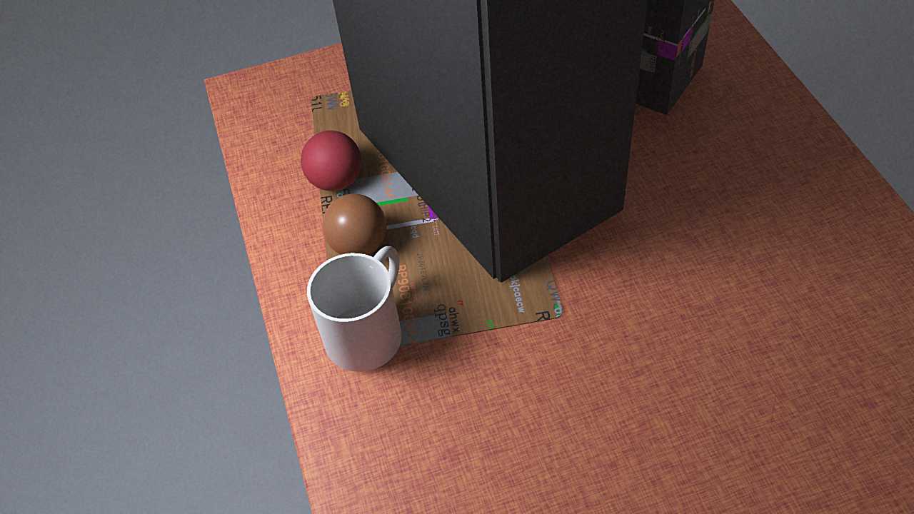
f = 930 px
Now determine: the mug near <355, 297> or the spot at <502, 135>, which is farther from the camera? the mug near <355, 297>
how far the mug near <355, 297> from the ball near <354, 225>
Measure in millimeters. about 73 mm
Need depth of the spot at <585, 291> from the camera. Measure in millimeters. about 937 mm
How far are the spot at <628, 135> and the spot at <655, 44> from each other, in millimeters? about 167 mm
Checking: how far is the ball near <354, 225> from my camera right now, in millimeters? about 931 mm
From this vantage point, how far off is the spot at <321, 290>, in millimeters? about 882 mm
Tell me how far into the scene the spot at <628, 135> sits, measured from the camera. Measure in millimeters. about 902 mm
